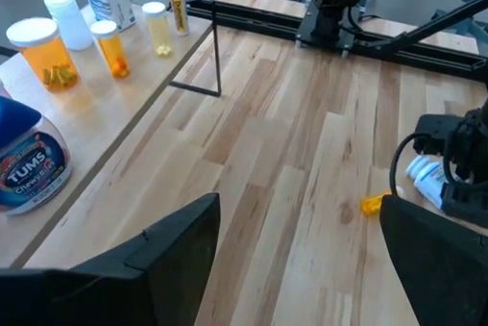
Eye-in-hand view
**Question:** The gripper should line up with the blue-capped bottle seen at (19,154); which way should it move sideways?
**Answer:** left

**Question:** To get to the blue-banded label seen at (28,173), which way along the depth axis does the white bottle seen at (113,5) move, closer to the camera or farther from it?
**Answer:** closer

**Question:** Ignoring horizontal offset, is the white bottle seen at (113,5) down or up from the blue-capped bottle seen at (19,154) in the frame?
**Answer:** up

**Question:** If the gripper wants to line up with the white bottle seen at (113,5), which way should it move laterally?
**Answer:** left

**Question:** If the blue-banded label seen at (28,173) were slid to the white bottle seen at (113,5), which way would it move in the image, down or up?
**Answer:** up

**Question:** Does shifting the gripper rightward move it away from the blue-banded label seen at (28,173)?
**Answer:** Yes

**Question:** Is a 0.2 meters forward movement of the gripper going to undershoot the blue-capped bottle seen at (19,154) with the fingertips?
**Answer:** No

